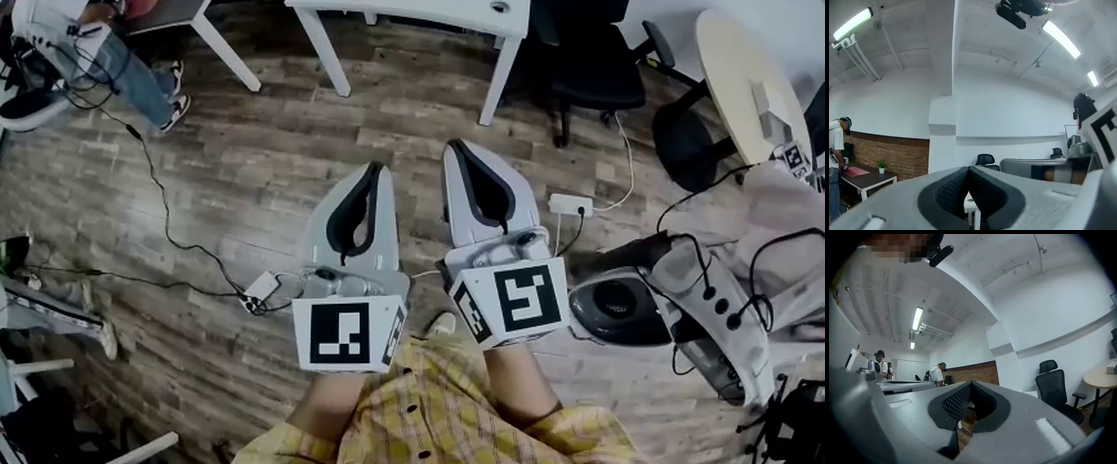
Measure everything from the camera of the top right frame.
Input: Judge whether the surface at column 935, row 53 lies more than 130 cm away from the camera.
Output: No
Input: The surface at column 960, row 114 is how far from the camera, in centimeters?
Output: Approximately 148.7 cm
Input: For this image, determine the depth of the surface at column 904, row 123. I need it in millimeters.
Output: Approximately 1267 mm
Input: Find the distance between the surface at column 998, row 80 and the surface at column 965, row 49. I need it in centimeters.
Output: Approximately 99.5 cm
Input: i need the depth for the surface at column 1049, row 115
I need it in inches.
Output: Approximately 78.6 in
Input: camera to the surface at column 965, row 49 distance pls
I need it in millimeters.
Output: Approximately 1586 mm
